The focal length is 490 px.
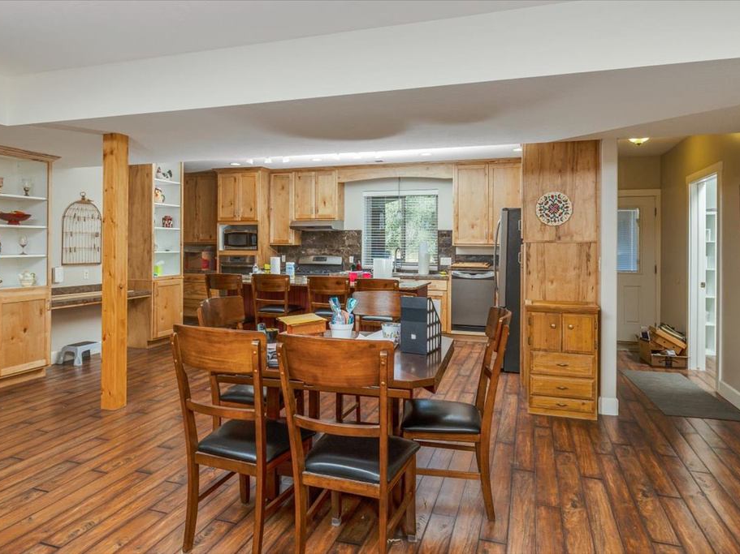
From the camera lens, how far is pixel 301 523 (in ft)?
6.17

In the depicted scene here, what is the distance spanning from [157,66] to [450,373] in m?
3.76

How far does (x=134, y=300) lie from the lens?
20.2ft

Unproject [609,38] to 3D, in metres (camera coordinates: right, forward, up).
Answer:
(1.20, 2.45, 1.20)

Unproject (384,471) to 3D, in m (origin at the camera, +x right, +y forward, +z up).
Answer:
(0.05, 1.74, -0.70)

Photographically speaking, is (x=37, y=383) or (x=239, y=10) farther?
(x=37, y=383)

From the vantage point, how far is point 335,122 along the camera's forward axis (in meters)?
3.49

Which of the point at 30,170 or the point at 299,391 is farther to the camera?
the point at 30,170

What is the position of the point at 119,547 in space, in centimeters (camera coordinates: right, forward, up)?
(-107, 208, -116)

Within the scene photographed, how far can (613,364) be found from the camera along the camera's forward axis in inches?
153

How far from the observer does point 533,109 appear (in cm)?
311

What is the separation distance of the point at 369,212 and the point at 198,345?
6.10 meters

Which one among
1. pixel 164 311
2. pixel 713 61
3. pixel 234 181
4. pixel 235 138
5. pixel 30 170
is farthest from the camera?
pixel 234 181

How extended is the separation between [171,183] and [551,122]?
508cm

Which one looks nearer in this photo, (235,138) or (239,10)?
(239,10)

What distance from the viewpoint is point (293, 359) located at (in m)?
1.77

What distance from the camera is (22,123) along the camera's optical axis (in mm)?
3688

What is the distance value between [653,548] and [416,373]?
50.1 inches

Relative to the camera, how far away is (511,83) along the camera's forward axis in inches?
105

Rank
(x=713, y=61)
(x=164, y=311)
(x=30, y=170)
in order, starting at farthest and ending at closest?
1. (x=164, y=311)
2. (x=30, y=170)
3. (x=713, y=61)

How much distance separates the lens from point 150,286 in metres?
6.09

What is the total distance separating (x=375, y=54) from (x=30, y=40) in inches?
85.9

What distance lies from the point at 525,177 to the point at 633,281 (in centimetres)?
345
